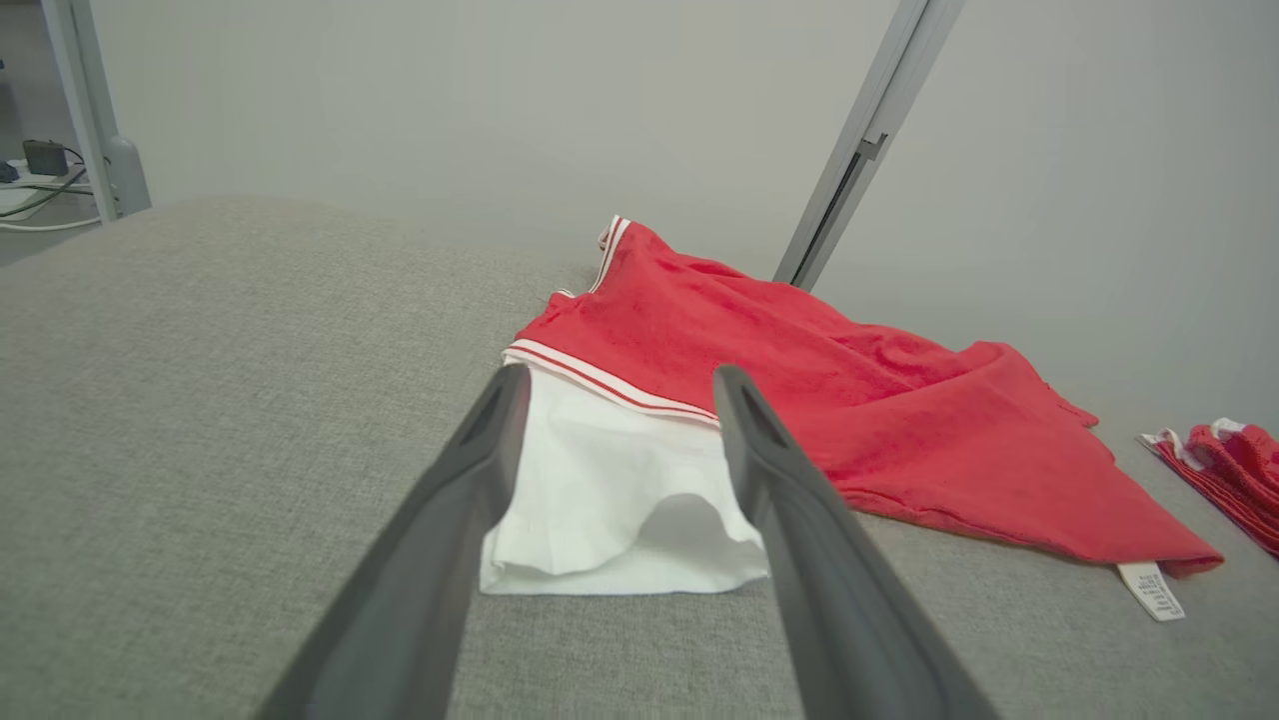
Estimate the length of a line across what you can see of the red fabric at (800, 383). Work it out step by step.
Real size ≈ 39.2 cm
Endpoints: (550, 302), (1152, 499)
Size in pixels = √((1152 − 550)² + (499 − 302)²) = 633 px
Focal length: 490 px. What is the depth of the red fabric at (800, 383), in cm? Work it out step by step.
Distance = focal length × real size ÷ size in pixels = 490 × 39.2 ÷ 633 = 30.3 cm
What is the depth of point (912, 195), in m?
0.66
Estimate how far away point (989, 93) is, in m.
0.59
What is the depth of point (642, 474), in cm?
19.0
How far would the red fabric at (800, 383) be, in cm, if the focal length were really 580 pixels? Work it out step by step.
Distance = focal length × real size ÷ size in pixels = 580 × 39.2 ÷ 633 = 35.9 cm
